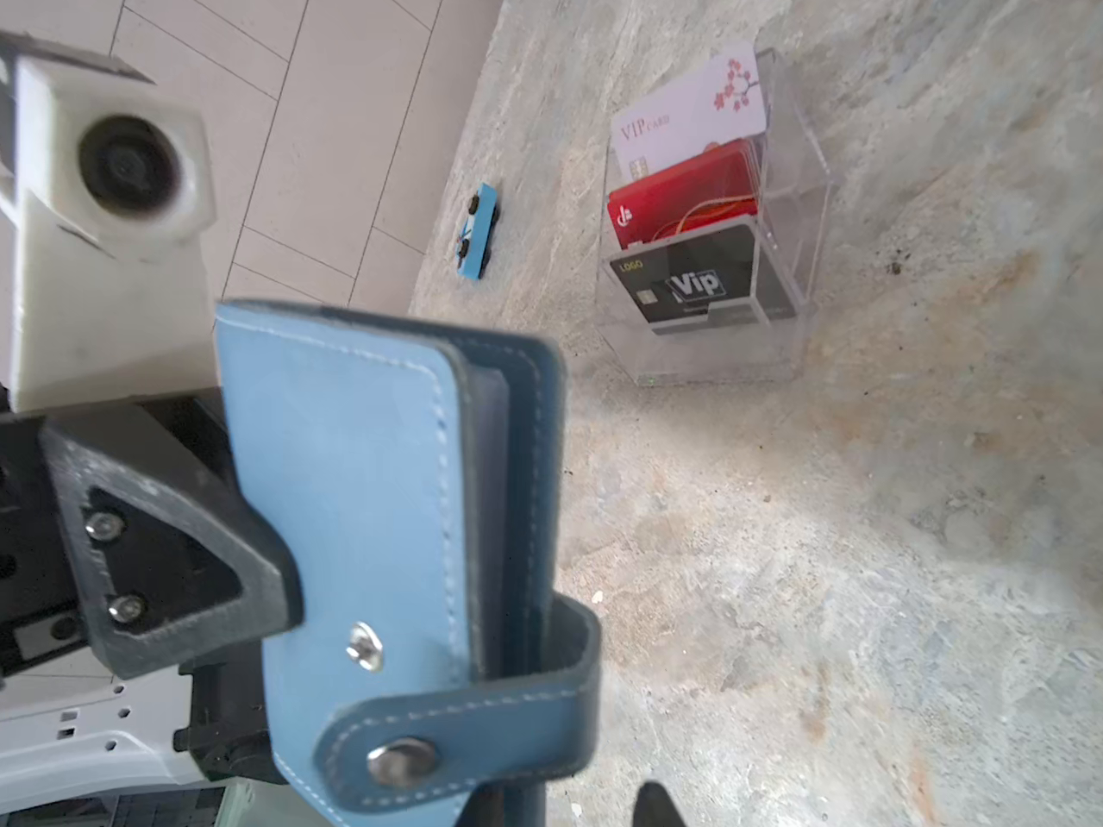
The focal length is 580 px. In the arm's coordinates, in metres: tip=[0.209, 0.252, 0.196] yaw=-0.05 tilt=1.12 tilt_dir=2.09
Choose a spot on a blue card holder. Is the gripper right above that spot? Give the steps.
Blue card holder: at (393, 422)
Going straight down, the gripper lands at: (933, 776)
Offset right in the picture ≈ 0.008 m (measured parallel to the ground, though from here the point appears left of the landing spot)
Offset up in the picture ≈ 0.051 m
Picture right, in the arm's axes = (cos(yaw), sin(yaw)) = (cos(-0.05), sin(-0.05)) = (0.999, -0.050)
Picture up, in the arm's axes = (-sin(yaw), cos(yaw)) = (0.050, 0.999)
Move = offset right * picture right + offset up * picture up = 0.008 * (0.999, -0.050) + 0.051 * (0.050, 0.999) = (0.011, 0.051) m
New position = tip + move = (0.209, 0.252) + (0.011, 0.051) = (0.220, 0.303) m
Distance to move = sqrt(0.011^2 + 0.051^2) = 0.052 m
Lined up (within 0.02 m)? 0.052 >= 0.02, so no
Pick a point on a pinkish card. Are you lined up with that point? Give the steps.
Pinkish card: at (704, 110)
Going straight down, the gripper lands at: (933, 776)
Offset right in the picture ≈ -0.014 m
Offset up in the picture ≈ 0.271 m
Picture right, in the arm's axes = (cos(yaw), sin(yaw)) = (cos(-0.05), sin(-0.05)) = (0.999, -0.050)
Picture up, in the arm's axes = (-sin(yaw), cos(yaw)) = (0.050, 0.999)
Move = offset right * picture right + offset up * picture up = -0.014 * (0.999, -0.050) + 0.271 * (0.050, 0.999) = (0.000, 0.271) m
New position = tip + move = (0.209, 0.252) + (0.000, 0.271) = (0.209, 0.523) m
Distance to move = sqrt(0.000^2 + 0.271^2) = 0.271 m
Lined up (within 0.02 m)? 0.271 >= 0.02, so no
